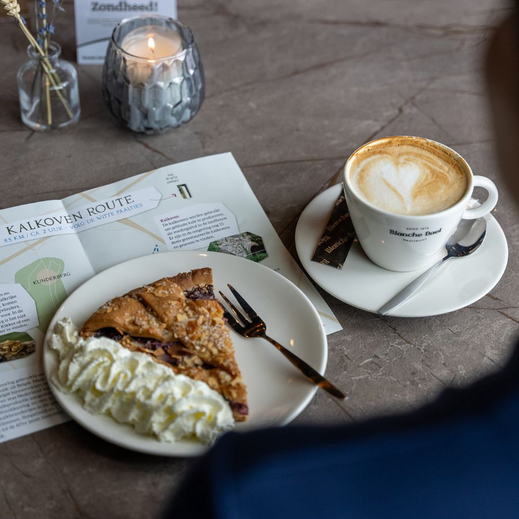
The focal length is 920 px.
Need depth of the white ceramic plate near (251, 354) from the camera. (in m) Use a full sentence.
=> From where the picture was taken, the white ceramic plate near (251, 354) is about 0.660 metres away.
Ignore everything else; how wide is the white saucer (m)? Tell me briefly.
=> Measured across, the white saucer comes to 0.153 metres.
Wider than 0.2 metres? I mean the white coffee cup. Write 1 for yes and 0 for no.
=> 0
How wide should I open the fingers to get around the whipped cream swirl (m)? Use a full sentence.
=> From the image, the width of the whipped cream swirl is estimated at 0.046 metres.
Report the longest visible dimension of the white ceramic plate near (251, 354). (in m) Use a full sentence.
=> At full length, the white ceramic plate near (251, 354) measures close to 0.203 metres.
